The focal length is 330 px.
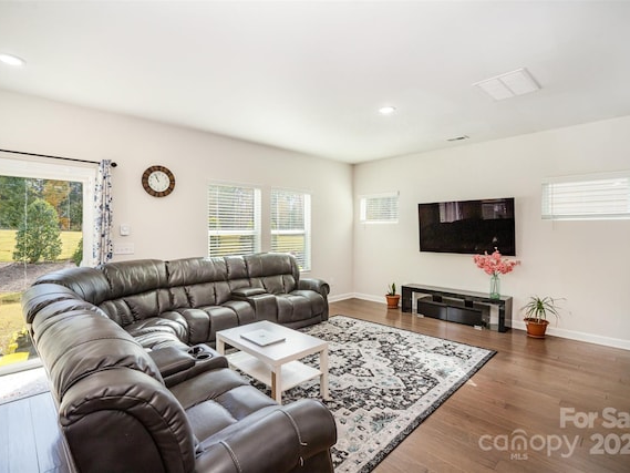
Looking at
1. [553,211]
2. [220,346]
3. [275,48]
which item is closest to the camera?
[275,48]

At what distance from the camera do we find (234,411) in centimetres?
167

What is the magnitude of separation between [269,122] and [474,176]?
10.3ft

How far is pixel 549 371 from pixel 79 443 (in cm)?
375

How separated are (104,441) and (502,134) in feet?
16.6

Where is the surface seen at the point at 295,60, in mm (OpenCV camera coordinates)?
(-151, -1357, 2522)

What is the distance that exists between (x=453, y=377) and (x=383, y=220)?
3.54 meters

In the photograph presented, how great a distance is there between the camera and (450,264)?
5.20 meters

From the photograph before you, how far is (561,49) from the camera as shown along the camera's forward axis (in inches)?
91.9

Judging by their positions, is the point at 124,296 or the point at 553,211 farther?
the point at 553,211

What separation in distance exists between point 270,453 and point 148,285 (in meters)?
2.96

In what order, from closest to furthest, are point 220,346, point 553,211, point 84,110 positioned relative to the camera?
1. point 220,346
2. point 84,110
3. point 553,211

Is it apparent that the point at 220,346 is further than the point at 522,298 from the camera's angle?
No

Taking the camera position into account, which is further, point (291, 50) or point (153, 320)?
point (153, 320)

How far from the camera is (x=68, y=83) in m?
2.96

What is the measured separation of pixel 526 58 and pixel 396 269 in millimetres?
3958

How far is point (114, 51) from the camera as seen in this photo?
2428mm

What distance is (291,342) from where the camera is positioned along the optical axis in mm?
2687

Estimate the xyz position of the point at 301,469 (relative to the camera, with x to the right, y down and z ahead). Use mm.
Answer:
(-51, 906, 1274)

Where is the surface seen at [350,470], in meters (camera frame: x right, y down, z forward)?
(0.20, 1.33, 1.86)

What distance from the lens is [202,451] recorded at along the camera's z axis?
1.12 m

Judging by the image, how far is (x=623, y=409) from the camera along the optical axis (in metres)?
2.45

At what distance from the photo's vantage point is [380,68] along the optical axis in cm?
263
